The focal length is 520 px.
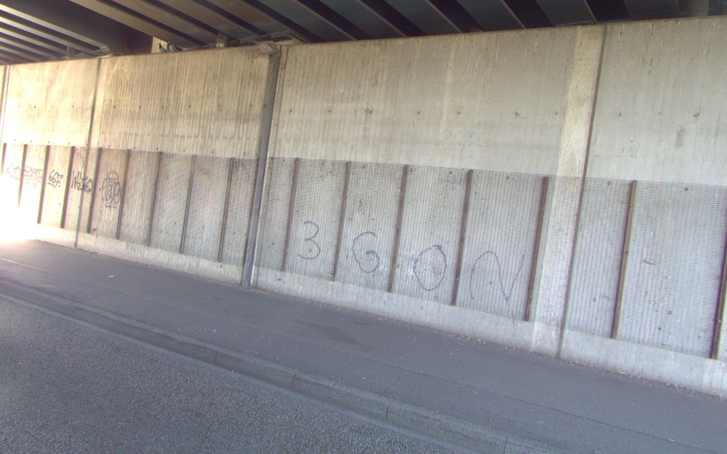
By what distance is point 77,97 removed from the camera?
1254 centimetres

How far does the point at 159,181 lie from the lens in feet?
36.1

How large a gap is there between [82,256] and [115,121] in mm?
3158

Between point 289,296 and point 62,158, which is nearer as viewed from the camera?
point 289,296

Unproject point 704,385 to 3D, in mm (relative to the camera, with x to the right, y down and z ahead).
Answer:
(4091, 1854, 6658)

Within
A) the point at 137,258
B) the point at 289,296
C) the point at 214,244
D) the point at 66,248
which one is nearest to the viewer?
the point at 289,296

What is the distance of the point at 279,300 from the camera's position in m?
8.93

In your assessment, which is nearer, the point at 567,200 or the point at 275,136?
the point at 567,200

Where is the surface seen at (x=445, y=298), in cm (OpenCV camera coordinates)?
(123, 105, 810)

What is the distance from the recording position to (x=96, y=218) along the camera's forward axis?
470 inches

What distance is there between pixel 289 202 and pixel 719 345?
21.5ft

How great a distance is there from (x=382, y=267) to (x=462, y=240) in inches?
54.1

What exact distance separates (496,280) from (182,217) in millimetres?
6475

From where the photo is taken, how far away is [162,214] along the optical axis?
35.8ft

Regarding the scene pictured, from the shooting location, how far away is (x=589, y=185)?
738 centimetres

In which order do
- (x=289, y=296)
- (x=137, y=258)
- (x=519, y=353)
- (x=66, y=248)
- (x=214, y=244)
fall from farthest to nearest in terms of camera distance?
(x=66, y=248) → (x=137, y=258) → (x=214, y=244) → (x=289, y=296) → (x=519, y=353)

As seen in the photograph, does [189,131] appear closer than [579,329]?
No

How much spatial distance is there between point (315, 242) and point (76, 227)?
693cm

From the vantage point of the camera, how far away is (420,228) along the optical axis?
8.36 meters

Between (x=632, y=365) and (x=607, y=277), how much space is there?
3.64ft

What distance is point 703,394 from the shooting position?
6.64 metres

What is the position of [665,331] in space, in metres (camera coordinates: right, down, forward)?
(3.76, 1.26, 6.88)

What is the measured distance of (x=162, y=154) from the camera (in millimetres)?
11007
